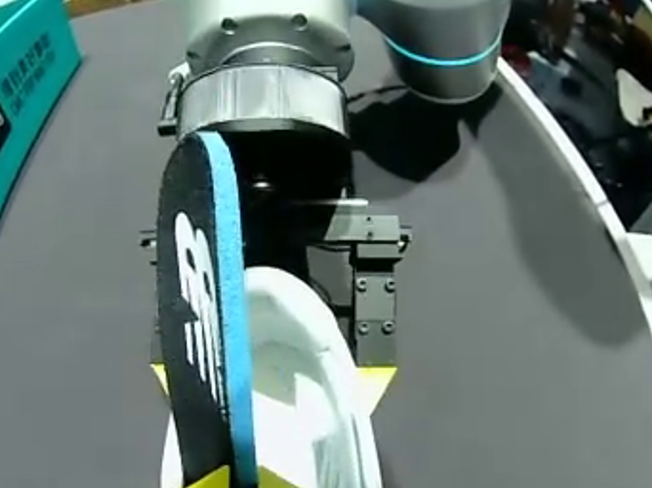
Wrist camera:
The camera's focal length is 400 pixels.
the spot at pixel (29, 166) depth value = 34.0 centimetres
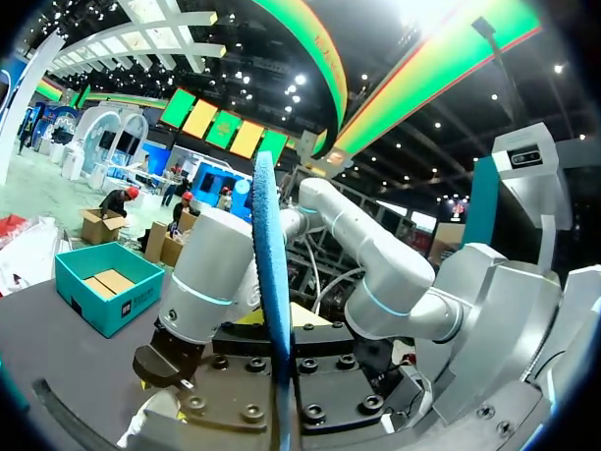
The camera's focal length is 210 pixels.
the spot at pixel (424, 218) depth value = 669.7 centimetres
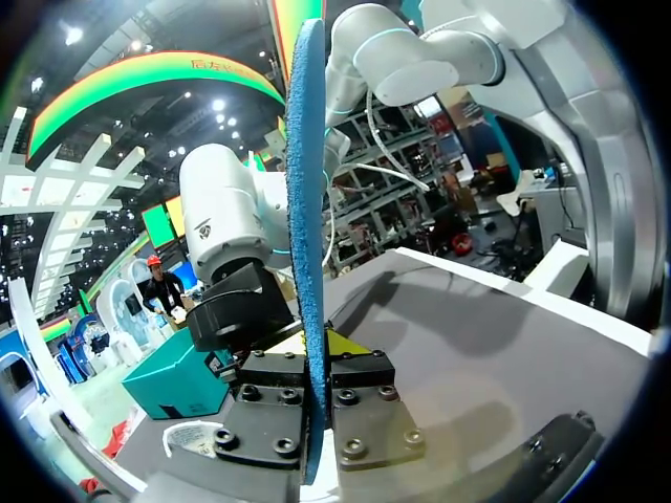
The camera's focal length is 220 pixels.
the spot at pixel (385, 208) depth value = 237.6 centimetres
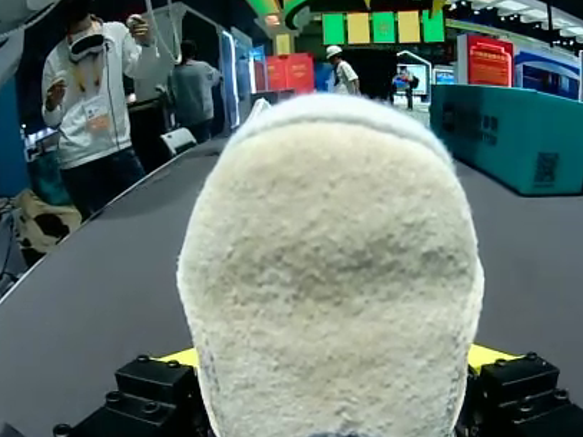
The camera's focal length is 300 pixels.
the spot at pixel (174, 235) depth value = 30.6 centimetres
